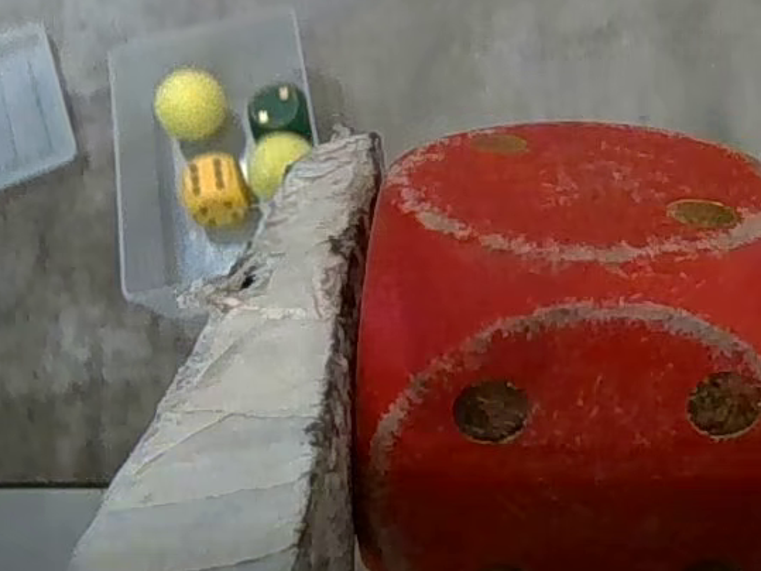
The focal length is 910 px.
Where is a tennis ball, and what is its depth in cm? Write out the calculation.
Location: (188, 95)
Edge pixels: (154, 105), (226, 105)
Apparent size = 226 - 154 = 72 px
Real size: about 6.7 cm
Depth = focal length * real size / apparent size = 910 * 6.7 / 72 = 84.7 cm
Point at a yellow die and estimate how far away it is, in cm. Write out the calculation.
Location: (213, 191)
Edge pixels: (204, 155), (221, 226)
Apparent size = sqrt((221 - 204)^2 + (226 - 155)^2) = 73 px
Real size: about 6.6 cm
Depth = focal length * real size / apparent size = 910 * 6.6 / 73 = 82.3 cm
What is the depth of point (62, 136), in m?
0.897
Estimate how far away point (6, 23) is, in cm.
97.4
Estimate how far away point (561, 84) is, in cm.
89.6
